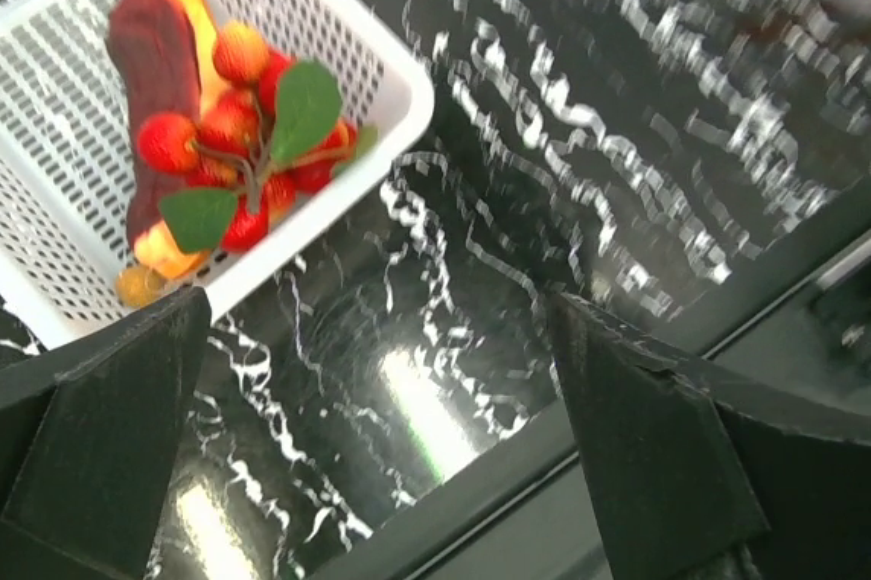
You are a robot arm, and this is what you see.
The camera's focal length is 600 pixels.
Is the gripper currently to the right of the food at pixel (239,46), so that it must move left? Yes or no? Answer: Yes.
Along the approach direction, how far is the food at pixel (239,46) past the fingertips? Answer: 23.9 cm.
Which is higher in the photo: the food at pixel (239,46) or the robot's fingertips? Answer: The food at pixel (239,46).
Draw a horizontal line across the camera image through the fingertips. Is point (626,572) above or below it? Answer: Below.
